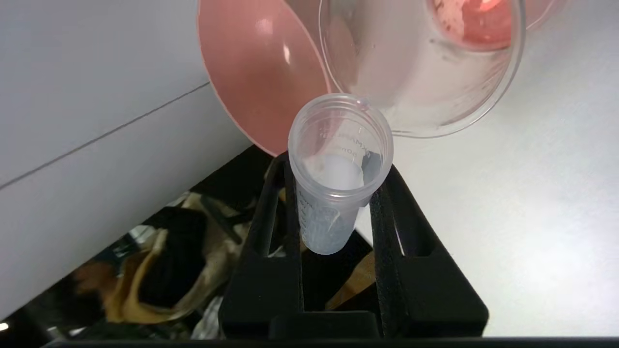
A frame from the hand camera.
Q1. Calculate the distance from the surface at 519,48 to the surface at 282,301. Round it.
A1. About 20 cm.

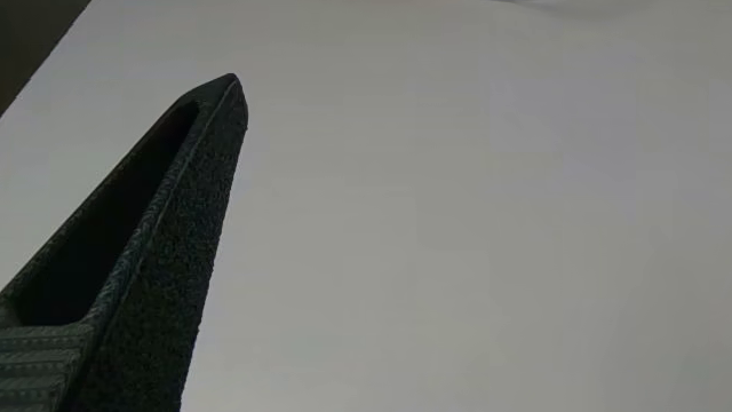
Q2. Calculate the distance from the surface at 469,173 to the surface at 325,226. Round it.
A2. About 8 cm.

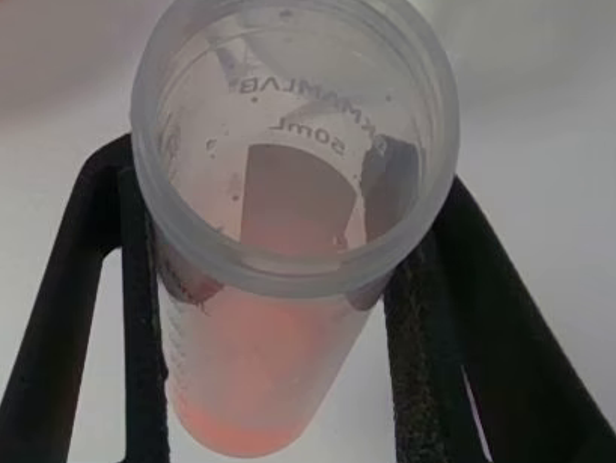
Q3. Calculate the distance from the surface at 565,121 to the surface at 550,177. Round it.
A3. About 2 cm.

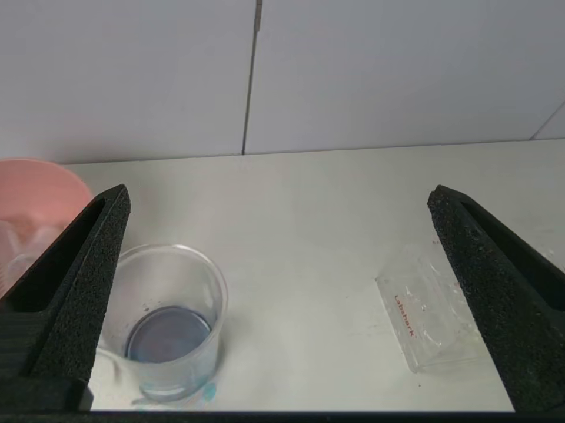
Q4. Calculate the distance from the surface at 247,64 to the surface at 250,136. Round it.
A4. About 9 cm.

